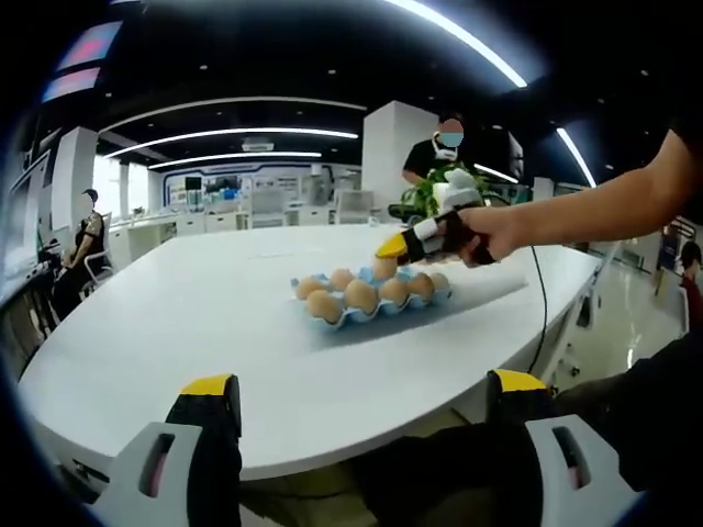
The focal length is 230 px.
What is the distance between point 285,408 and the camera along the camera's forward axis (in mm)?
176

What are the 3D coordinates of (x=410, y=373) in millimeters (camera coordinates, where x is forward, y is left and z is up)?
(231, -54, -115)

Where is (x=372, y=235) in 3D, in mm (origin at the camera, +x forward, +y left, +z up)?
(1032, -58, 141)

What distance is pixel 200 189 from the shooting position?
184.18 inches

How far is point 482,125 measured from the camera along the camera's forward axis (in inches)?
140.45

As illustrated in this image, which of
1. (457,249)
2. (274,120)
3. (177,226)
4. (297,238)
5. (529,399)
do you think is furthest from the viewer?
(274,120)

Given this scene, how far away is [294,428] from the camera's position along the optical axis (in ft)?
0.51

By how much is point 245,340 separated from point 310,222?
2.73m

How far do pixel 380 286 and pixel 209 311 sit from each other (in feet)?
0.94

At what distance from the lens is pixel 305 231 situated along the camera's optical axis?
42.44 inches

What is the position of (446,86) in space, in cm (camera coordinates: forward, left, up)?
(252.5, -129.1, 270.4)

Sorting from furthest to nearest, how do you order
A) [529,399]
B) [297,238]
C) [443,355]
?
[297,238]
[443,355]
[529,399]

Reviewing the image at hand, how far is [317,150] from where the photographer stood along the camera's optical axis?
6337mm

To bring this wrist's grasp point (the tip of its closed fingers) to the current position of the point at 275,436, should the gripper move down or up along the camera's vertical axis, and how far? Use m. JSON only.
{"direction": "down", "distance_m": 0.088}

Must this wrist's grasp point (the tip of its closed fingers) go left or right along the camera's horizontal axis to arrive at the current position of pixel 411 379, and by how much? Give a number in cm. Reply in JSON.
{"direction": "right", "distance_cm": 5.7}

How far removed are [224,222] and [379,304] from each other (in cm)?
268.6

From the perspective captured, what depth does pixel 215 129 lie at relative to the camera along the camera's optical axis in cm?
361.6

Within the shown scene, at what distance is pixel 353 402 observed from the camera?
0.19 metres

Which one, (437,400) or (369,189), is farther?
(369,189)

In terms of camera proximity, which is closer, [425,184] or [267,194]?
[425,184]

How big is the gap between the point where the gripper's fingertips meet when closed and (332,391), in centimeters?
10.9

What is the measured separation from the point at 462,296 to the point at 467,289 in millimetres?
52

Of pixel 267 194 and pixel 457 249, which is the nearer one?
pixel 457 249

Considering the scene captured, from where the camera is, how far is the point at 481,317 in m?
0.34

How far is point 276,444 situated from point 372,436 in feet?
0.26

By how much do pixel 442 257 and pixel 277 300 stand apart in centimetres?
28.6

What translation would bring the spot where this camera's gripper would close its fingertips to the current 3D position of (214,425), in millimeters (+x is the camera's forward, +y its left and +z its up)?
(-62, 55, -12)
